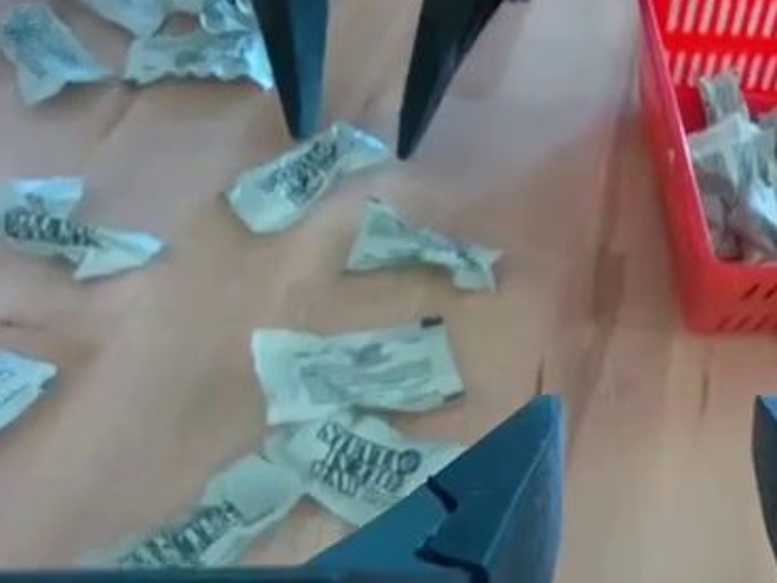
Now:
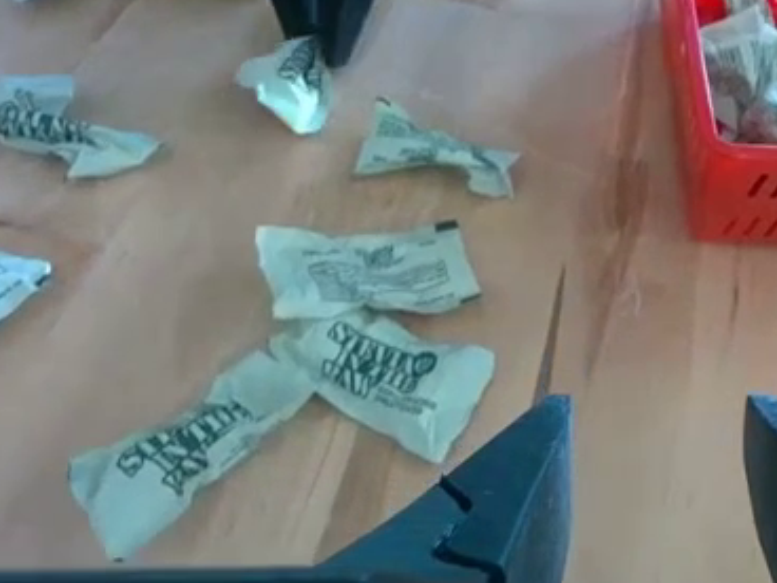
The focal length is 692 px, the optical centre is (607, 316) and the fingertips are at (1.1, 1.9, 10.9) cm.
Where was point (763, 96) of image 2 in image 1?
[746, 200]
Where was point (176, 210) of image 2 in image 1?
[174, 310]
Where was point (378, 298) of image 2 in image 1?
[366, 398]
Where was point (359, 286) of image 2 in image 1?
[348, 387]
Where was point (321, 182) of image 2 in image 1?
[313, 281]
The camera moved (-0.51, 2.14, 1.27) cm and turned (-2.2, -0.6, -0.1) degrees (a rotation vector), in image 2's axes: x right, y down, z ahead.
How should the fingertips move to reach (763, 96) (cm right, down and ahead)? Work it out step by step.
Match in image 1: (746, 200)
Lens distortion: small
With the camera's turn undone = (746, 200) rotated by (2.2, 0.6, 0.1) degrees = (755, 172)
Shift in y = 172 - 96 = 76 px
Pixels from centre = 172 - 316 = -144 px
Depth = (focal length * move down - pixels from centre * move ahead) / shift = (692 * 2.14 - (-144) * 1.27) / 76 = (1480.88 - (-182.88)) / 76 = 1663.76 / 76 = 21.9 cm
Right of the camera = (x - centre x) * depth / focal length = (763 - 607) * 21.9 / 692 = 4.9 cm
Down from the camera = (y - centre y) * depth / focal length = (96 - 316) * 21.9 / 692 = -7.0 cm
Offset = (right, down, depth) - fingertips = (4.9, -7.0, 21.9) - (1.1, 1.9, 10.9) = (3.8, -8.9, 11.0) cm
Between the fingers? no
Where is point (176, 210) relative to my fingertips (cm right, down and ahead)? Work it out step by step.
Match in image 1: (174, 310)
Lens distortion: small
With the camera's turn undone = (174, 310) rotated by (2.2, 0.6, 0.1) degrees = (184, 283)
Shift in y = 283 - 210 = 73 px
Pixels from centre = 283 - 316 = -33 px
Depth = (focal length * move down - pixels from centre * move ahead) / shift = (692 * 2.14 - (-33) * 1.27) / 73 = (1480.88 - (-41.91)) / 73 = 1522.79 / 73 = 20.9 cm
Right of the camera = (x - centre x) * depth / focal length = (176 - 607) * 20.9 / 692 = -13.0 cm
Down from the camera = (y - centre y) * depth / focal length = (210 - 316) * 20.9 / 692 = -3.2 cm
Offset = (right, down, depth) - fingertips = (-13.0, -3.2, 20.9) - (1.1, 1.9, 10.9) = (-14.1, -5.1, 10.0) cm
Between the fingers? no
